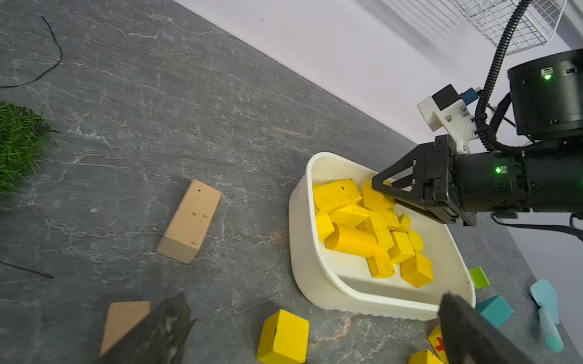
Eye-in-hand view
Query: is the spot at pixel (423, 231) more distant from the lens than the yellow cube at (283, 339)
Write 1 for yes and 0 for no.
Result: 1
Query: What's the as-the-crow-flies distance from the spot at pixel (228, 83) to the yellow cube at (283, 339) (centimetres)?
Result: 33.3 cm
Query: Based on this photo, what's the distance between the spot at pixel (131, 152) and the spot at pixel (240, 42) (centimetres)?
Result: 31.6 cm
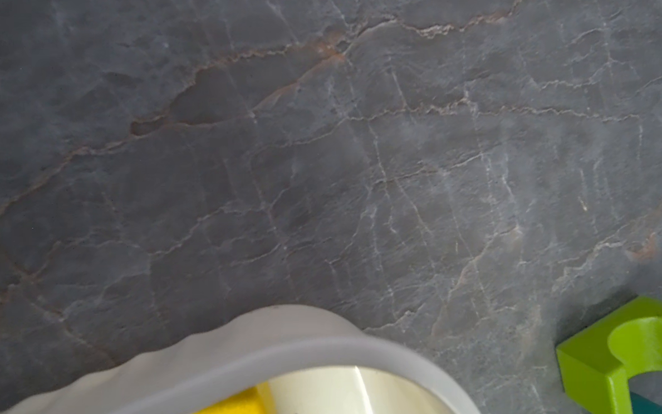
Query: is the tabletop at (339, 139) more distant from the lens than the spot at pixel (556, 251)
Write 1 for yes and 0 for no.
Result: 0
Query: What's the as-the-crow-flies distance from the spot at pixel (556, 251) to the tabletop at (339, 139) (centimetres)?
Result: 11.3 cm
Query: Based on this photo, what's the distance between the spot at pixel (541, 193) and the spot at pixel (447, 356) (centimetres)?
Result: 8.0 cm
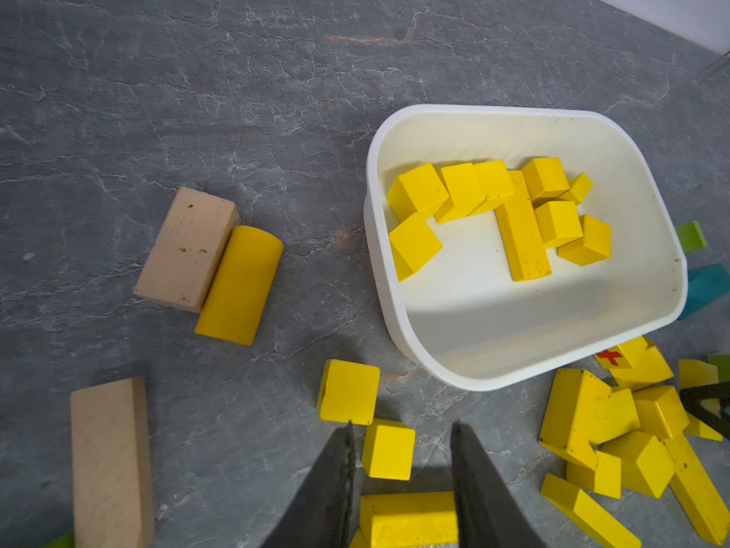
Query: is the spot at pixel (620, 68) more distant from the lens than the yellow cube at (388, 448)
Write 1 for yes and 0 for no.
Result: 1
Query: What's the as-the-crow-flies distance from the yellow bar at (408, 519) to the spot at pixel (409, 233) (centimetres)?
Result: 15.4 cm
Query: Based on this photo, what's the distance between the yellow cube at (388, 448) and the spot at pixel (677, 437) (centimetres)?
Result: 25.7 cm
